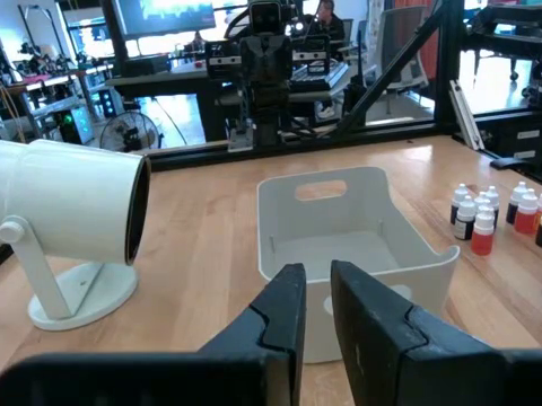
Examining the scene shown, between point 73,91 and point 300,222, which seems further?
point 73,91

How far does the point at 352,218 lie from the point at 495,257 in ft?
0.490

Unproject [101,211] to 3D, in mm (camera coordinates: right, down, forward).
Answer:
(-140, 7, 304)

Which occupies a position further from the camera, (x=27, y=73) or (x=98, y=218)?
(x=27, y=73)

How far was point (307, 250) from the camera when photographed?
1.340ft

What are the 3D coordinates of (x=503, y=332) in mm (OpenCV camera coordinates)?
(178, 99, 273)

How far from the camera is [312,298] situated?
23.3 centimetres

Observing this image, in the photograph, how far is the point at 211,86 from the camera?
1.119 meters

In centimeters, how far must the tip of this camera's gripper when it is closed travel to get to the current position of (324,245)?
30.9

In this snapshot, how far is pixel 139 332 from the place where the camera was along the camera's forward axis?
1.079 ft

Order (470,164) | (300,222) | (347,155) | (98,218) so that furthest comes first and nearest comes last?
(347,155) > (470,164) > (300,222) > (98,218)

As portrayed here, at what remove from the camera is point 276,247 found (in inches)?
16.54

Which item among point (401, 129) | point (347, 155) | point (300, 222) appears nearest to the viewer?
point (300, 222)

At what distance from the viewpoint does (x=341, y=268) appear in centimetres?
9.7

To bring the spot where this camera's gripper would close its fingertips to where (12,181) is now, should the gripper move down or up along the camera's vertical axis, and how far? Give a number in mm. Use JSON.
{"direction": "up", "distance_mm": 38}

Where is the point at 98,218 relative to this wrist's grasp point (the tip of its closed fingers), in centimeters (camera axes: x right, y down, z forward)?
(-15.5, -0.8, 19.5)

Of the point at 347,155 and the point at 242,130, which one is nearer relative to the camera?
the point at 347,155

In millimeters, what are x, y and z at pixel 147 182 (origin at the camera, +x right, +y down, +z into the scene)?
(-134, -22, 401)

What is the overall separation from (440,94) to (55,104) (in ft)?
15.408

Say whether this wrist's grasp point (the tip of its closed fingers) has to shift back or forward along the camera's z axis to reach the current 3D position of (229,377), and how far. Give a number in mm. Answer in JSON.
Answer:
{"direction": "back", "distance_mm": 73}

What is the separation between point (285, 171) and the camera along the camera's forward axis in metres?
0.655

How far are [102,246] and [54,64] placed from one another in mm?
4977

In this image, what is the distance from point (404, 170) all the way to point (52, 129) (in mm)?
4844

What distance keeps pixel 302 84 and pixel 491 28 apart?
458 mm

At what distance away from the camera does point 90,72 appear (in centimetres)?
442.2

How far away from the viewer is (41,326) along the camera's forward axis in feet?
1.133

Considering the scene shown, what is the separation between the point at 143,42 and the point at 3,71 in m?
3.946
